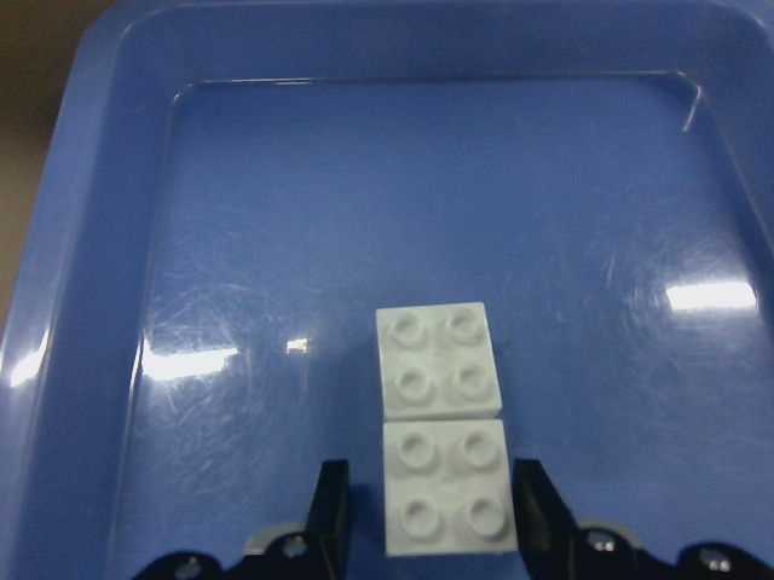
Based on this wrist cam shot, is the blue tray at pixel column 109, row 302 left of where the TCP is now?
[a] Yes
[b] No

[a] Yes

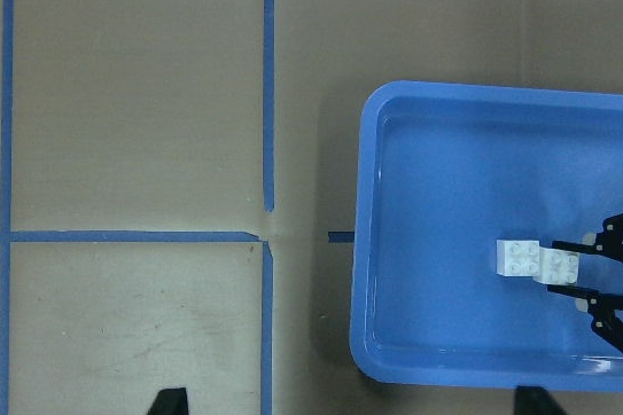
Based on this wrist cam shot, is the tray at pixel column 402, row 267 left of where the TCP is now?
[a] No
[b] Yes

[a] No

